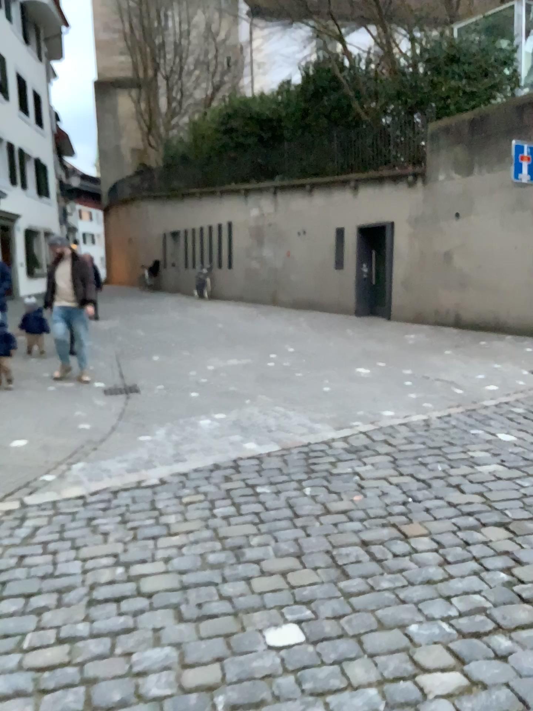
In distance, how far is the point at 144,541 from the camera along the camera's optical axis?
2893 mm

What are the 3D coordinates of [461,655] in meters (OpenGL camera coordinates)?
(0.65, -1.02, -1.96)

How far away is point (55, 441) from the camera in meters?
4.53

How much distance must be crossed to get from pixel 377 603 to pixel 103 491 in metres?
1.92

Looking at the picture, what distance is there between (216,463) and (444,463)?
1480 mm

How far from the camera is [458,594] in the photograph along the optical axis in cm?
232

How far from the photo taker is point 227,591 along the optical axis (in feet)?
7.93

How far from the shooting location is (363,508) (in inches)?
125

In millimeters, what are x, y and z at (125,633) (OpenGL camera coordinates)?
(-513, -1044, -2170)

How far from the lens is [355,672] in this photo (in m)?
1.90

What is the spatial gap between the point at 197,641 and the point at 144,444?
2.43 metres

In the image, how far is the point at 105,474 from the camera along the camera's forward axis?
384 cm

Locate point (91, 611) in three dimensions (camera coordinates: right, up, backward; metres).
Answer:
(-0.68, -1.03, -2.32)

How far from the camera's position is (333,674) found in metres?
1.89

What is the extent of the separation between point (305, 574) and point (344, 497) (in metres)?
0.87

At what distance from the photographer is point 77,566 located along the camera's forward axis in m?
2.67
